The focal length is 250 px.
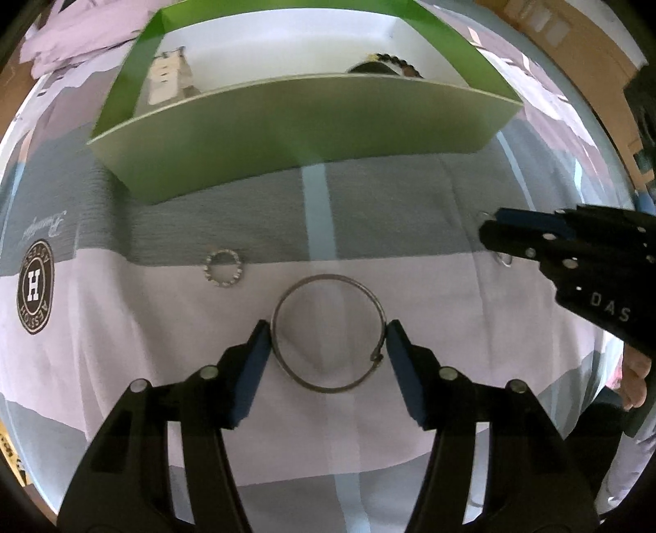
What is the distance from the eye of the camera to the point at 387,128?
0.441ft

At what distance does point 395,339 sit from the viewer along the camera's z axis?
10.6cm

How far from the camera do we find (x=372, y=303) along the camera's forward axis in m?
0.140

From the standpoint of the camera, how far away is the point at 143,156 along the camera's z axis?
0.091 metres

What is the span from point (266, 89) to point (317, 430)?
0.169m

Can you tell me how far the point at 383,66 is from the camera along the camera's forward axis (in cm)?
12.8

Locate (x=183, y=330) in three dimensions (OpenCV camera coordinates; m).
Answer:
(-0.080, 0.038, 0.120)

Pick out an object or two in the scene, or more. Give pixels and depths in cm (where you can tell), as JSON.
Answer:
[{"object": "thin metal bangle", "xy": [329, 332]}, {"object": "bed cover", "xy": [410, 213], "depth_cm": 15.8}]

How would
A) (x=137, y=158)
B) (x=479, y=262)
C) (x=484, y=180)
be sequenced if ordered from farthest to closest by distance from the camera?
(x=484, y=180) > (x=479, y=262) > (x=137, y=158)

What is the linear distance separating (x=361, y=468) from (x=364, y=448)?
1.6 cm

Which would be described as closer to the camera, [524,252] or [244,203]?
[524,252]

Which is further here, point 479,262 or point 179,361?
point 479,262

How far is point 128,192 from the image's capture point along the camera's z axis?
12.9 centimetres

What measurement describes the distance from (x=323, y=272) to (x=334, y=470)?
0.121 m

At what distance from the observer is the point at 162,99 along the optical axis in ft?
0.319

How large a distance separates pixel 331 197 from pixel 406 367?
10.7 centimetres

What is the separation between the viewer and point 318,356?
128 millimetres

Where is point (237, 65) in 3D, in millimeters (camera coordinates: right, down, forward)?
(-85, -183, 172)
